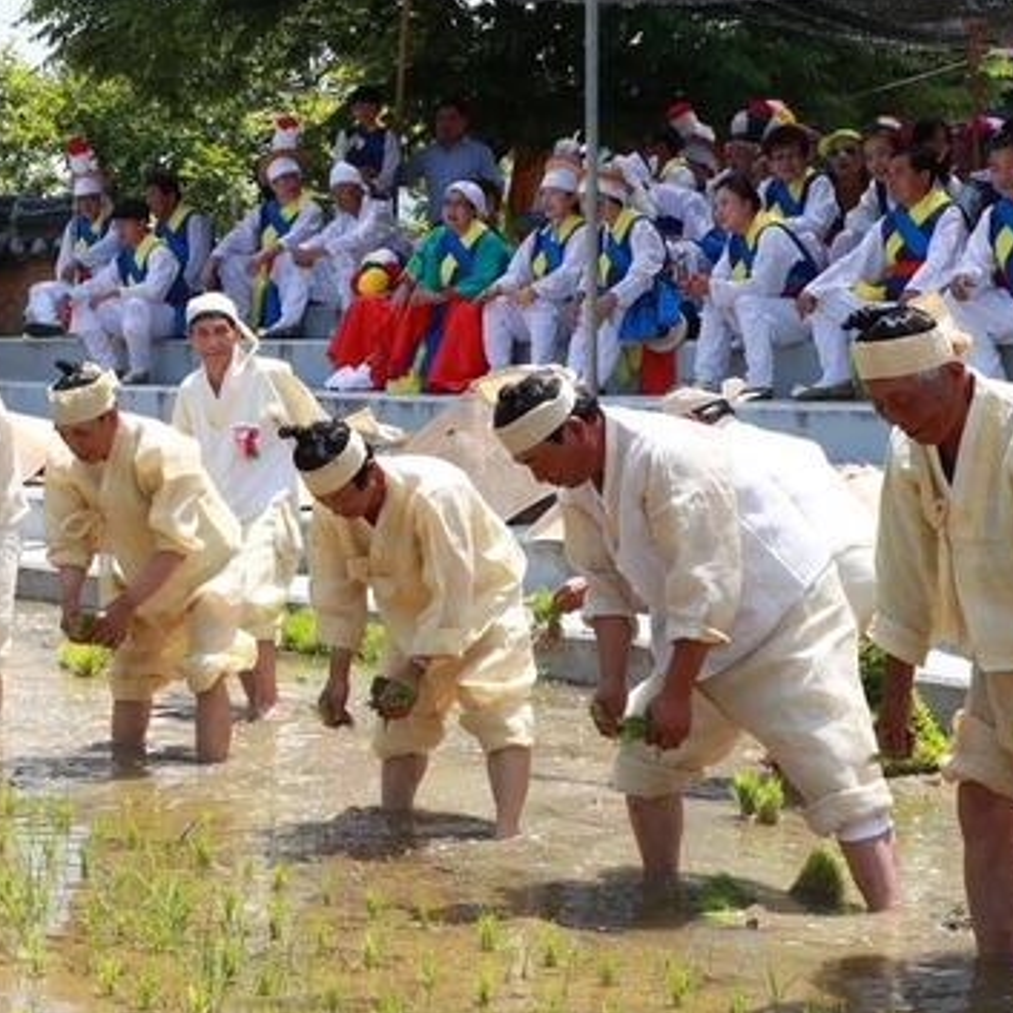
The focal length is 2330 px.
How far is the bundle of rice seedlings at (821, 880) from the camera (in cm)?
619.9
